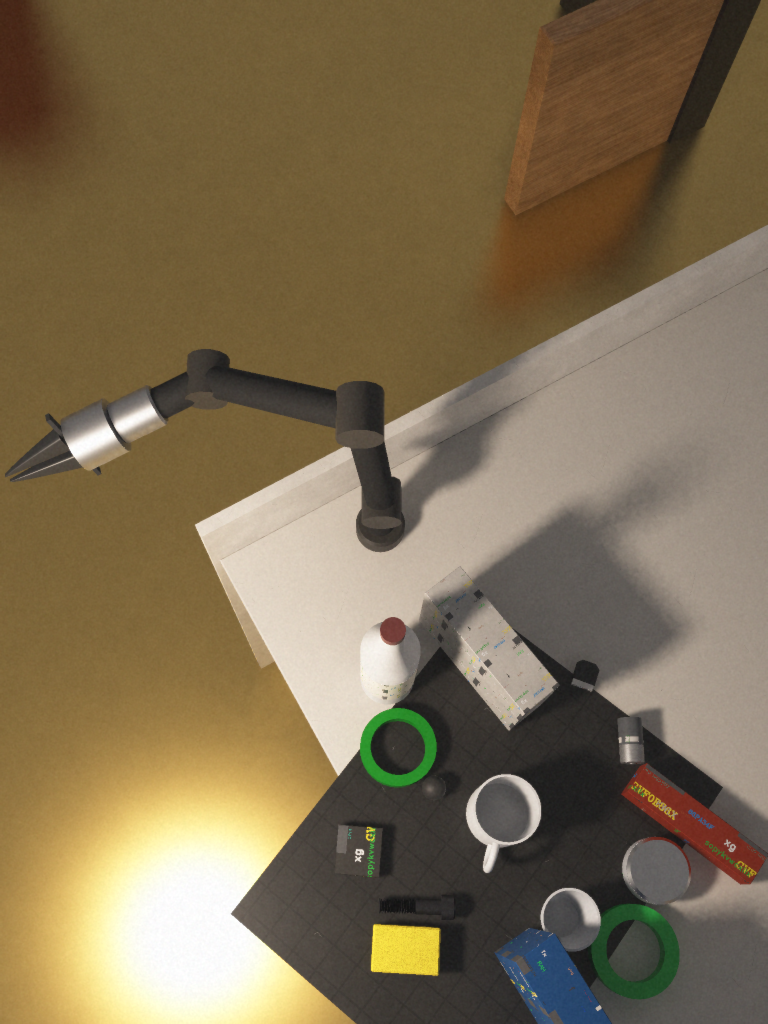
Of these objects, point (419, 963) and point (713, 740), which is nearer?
point (419, 963)

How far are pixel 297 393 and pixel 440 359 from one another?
1.39 metres

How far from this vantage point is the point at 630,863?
1.43 meters

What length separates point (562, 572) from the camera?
159.6cm

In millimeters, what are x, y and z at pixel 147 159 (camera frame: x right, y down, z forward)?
(-604, -901, 2777)

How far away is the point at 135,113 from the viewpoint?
2.82 m

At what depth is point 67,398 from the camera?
8.379 feet

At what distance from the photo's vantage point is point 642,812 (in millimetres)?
1485

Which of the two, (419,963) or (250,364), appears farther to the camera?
(250,364)

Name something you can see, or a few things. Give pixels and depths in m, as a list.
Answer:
- can [656, 870]: 1.427 m

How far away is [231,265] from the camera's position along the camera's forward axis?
2.68m

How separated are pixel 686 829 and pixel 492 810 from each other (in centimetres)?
25.7

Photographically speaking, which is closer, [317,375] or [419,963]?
[419,963]

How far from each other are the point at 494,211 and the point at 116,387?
1.04 metres

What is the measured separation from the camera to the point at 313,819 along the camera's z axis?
4.835 ft

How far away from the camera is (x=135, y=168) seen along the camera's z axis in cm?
276.7

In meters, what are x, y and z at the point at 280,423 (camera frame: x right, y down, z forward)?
(-0.242, -0.207, 2.544)

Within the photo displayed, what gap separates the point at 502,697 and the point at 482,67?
2054 millimetres
